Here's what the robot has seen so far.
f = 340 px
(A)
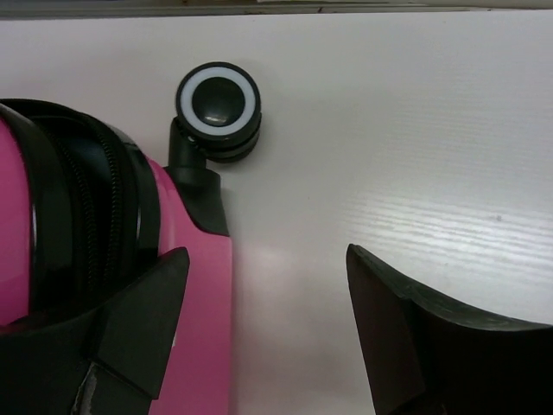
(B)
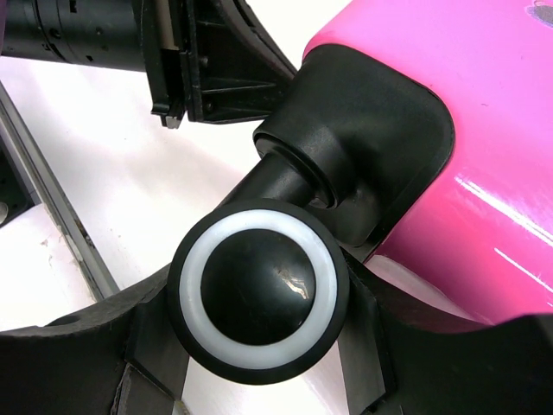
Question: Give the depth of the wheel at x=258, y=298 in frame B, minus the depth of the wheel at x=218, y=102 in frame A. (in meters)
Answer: -0.122 m

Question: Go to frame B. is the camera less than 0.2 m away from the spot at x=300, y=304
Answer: yep

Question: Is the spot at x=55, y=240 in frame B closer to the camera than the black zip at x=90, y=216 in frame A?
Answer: nope

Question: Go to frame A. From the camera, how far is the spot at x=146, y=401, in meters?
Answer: 0.106 m

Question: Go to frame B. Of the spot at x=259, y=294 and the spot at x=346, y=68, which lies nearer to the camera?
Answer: the spot at x=259, y=294

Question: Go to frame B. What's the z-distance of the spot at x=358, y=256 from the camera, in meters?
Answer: 0.136 m

